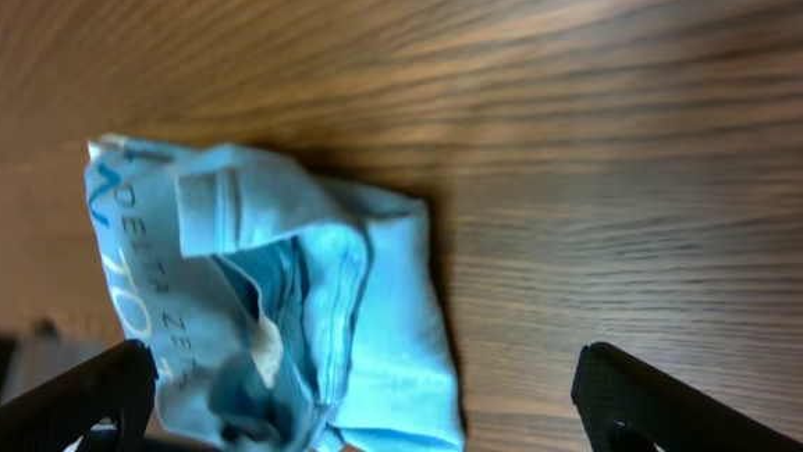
How far into the scene is the blue fabric at (265,256), counting from the camera?
1) 0.205 meters 2) 0.056 meters 3) 0.029 meters 4) 0.107 meters
1) 0.205 meters
Checking alignment with the blue fabric at (265,256): does the arm go left or right?
1) right 2) left
2) left
